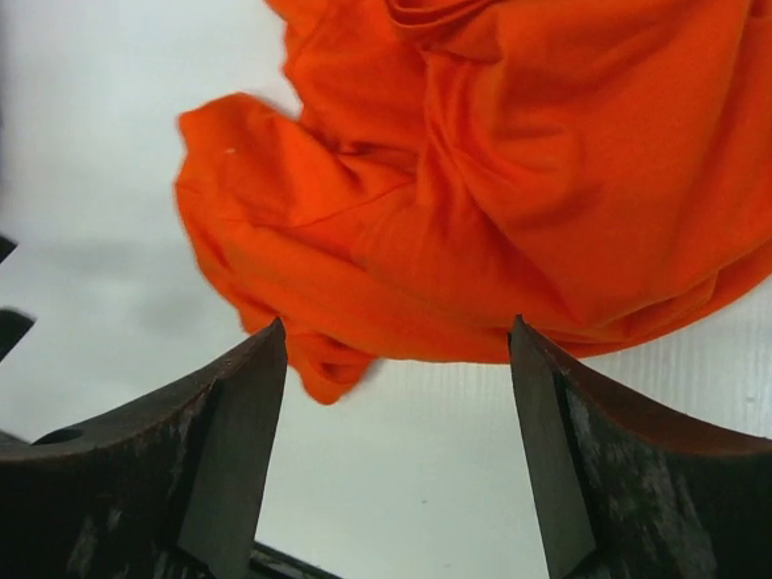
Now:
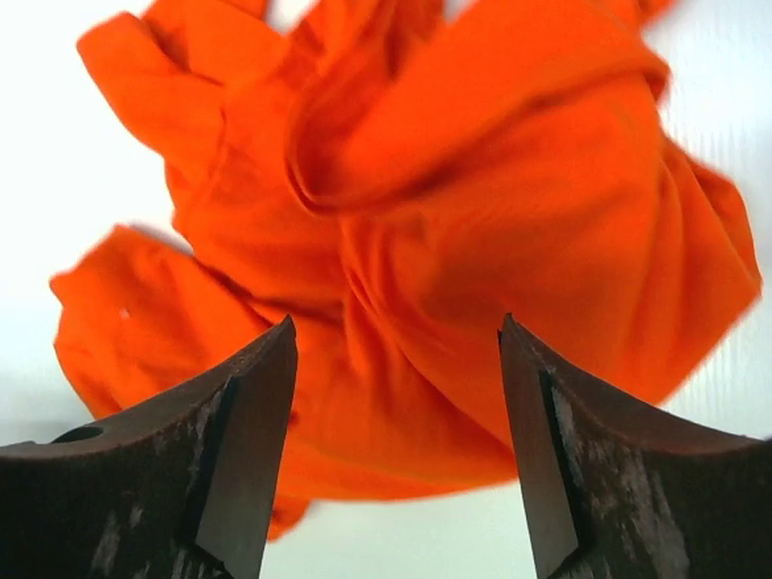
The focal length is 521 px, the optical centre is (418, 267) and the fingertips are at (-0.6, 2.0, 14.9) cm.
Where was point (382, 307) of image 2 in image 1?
[454, 143]
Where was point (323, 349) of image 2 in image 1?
[395, 190]
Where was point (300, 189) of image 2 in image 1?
[390, 3]
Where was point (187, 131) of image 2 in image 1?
out of view
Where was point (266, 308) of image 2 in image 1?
[351, 159]
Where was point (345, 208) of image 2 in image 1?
[430, 23]
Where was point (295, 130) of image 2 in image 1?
out of view
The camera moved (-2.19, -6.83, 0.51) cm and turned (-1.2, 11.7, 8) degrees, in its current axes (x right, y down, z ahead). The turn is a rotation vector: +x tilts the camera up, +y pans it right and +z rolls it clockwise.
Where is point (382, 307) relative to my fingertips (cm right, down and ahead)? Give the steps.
Same point in image 1: (454, 143)
Lens distortion: small
Without the rotation = (454, 143) rotated by (1.2, -11.7, -8) degrees = (329, 134)
Parallax in y = 134 - 307 = -173 px
Pixels from centre = 134 - 267 = -133 px
Depth = (focal length * move down - pixels from centre * move ahead) / parallax = (521 * (-6.83) - (-133) * 0.51) / (-173) = (-3558.43 - (-67.83)) / (-173) = -3490.6 / (-173) = 20.2 cm
Right of the camera = (x - centre x) * depth / focal length = (382 - 418) * 20.2 / 521 = -1.4 cm
Down from the camera = (y - centre y) * depth / focal length = (307 - 267) * 20.2 / 521 = 1.6 cm
Offset = (right, down, depth) - fingertips = (-1.4, 1.6, 20.2) - (-0.6, 2.0, 14.9) = (-0.8, -0.4, 5.3) cm
Would the fingertips close on that exact spot? no
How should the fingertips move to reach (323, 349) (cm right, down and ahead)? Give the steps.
Same point in image 1: (395, 190)
Lens distortion: small
Without the rotation = (395, 190) rotated by (1.2, -11.7, -8) degrees = (274, 188)
Parallax in y = 188 - 349 = -161 px
Pixels from centre = 188 - 267 = -79 px
Depth = (focal length * move down - pixels from centre * move ahead) / parallax = (521 * (-6.83) - (-79) * 0.51) / (-161) = (-3558.43 - (-40.29)) / (-161) = -3518.14 / (-161) = 21.9 cm
Right of the camera = (x - centre x) * depth / focal length = (323 - 418) * 21.9 / 521 = -4.0 cm
Down from the camera = (y - centre y) * depth / focal length = (349 - 267) * 21.9 / 521 = 3.4 cm
Offset = (right, down, depth) - fingertips = (-4.0, 3.4, 21.9) - (-0.6, 2.0, 14.9) = (-3.4, 1.4, 7.0) cm
Would the fingertips close on that exact spot? no
